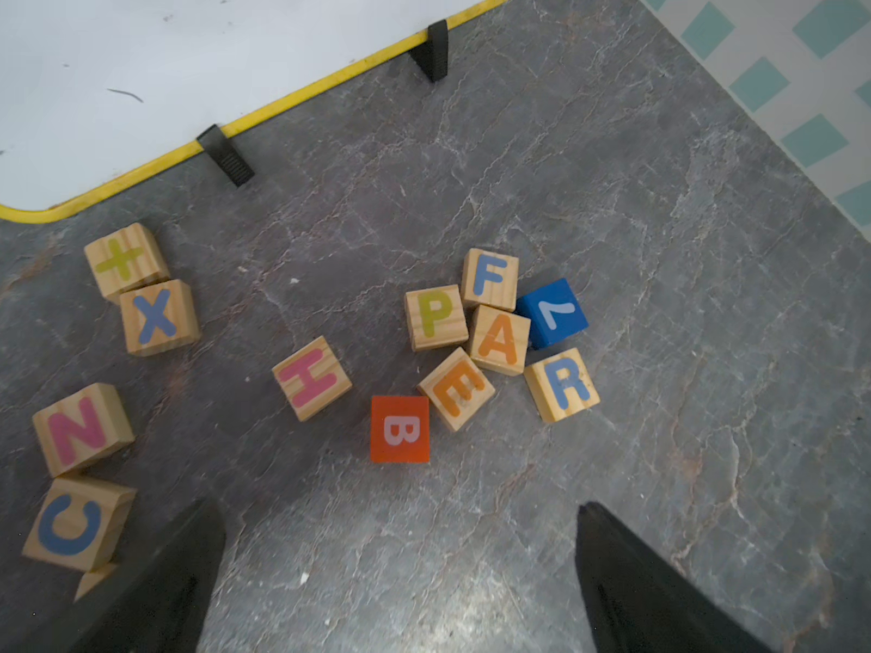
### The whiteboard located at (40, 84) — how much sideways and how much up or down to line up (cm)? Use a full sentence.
In the wrist camera view, aligning the jaws with the whiteboard takes a move of 14.7 cm left and 10.0 cm up.

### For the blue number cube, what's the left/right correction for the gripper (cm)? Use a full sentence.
The side-to-side move that centers the gripper on the blue number cube is 8.8 cm right.

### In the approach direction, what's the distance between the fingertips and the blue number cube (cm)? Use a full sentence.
To be level with the blue number cube, the gripper must still advance 12.3 cm.

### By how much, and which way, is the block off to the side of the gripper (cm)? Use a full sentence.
Measured left/right from the fingertips, the block sits 5.7 cm right.

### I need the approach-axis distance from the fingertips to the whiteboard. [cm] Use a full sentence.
The fingertips would come level with the whiteboard after a forward move of 11.2 cm.

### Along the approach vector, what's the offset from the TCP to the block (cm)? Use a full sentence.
For the fingertips to be even with the block, the arm must advance 11.0 cm.

